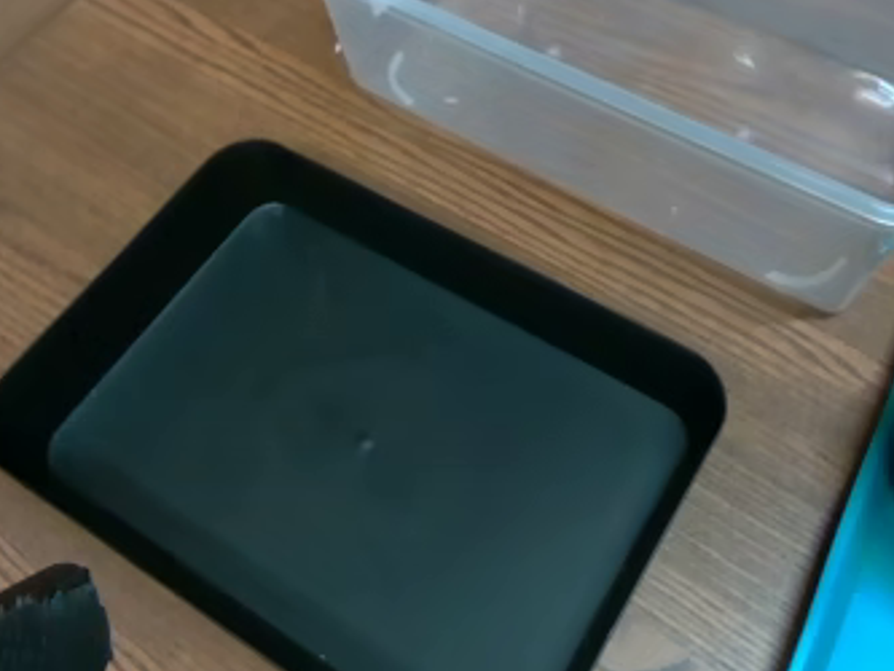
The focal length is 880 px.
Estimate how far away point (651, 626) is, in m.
0.349
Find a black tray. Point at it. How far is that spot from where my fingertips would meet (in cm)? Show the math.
Where the fingertips would meet: pixel (513, 614), depth: about 9.5 cm
Black tray: pixel (377, 438), depth: about 39.0 cm
Forward = object depth - fingertip depth = 39.0 - 9.5 = 29.5 cm
Right of the fingertips: about -6.4 cm
Down from the fingertips: about 2.6 cm
Total distance = sqrt(forward^2 + right^2 + down^2) = sqrt(29.5^2 + (-6.4)^2 + 2.6^2) = 30.3 cm
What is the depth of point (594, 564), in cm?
36.0
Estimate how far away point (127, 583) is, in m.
0.362
